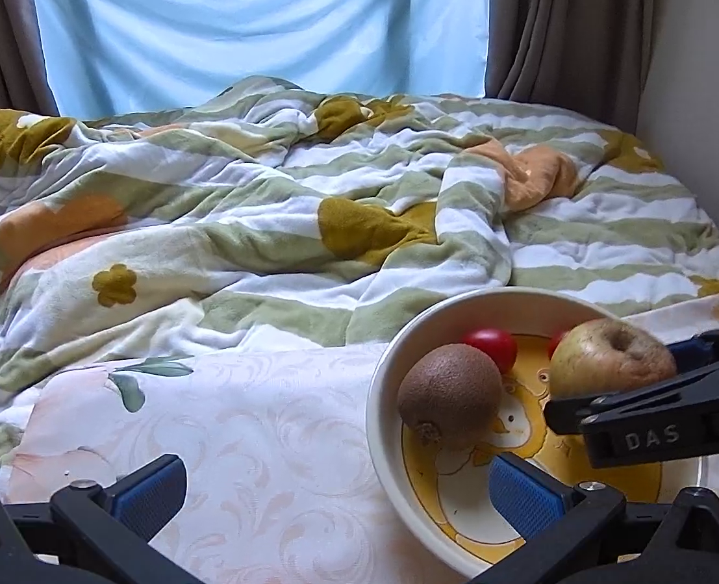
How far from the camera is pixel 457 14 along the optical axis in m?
1.250

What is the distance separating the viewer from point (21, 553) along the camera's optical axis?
0.057 metres

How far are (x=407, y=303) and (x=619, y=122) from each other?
112.2 centimetres

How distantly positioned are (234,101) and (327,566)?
3.553 feet

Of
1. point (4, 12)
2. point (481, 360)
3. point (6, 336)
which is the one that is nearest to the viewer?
point (481, 360)

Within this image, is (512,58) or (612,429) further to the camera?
(512,58)

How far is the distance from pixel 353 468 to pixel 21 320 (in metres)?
0.576

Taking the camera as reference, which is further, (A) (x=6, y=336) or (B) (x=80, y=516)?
(A) (x=6, y=336)

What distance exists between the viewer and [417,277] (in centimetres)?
55.3

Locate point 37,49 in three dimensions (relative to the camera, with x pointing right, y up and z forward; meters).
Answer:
(-0.864, 0.706, 0.995)

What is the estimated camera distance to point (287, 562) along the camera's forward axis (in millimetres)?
210

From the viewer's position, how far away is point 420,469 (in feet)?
0.795

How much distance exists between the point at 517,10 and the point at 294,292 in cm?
104.7

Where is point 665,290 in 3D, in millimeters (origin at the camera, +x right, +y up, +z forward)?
(411, 14, 559)

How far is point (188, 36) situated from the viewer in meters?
1.198

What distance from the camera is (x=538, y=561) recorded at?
0.217ft

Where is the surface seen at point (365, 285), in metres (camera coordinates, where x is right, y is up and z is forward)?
(0.008, 0.008, 0.626)

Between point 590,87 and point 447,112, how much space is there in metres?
0.524

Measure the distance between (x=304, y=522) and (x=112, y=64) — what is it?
4.784 feet

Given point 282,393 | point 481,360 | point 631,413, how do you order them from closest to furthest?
point 631,413
point 481,360
point 282,393

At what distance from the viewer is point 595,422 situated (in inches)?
6.63

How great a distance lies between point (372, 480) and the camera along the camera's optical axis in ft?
0.806

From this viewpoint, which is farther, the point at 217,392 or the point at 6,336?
the point at 6,336
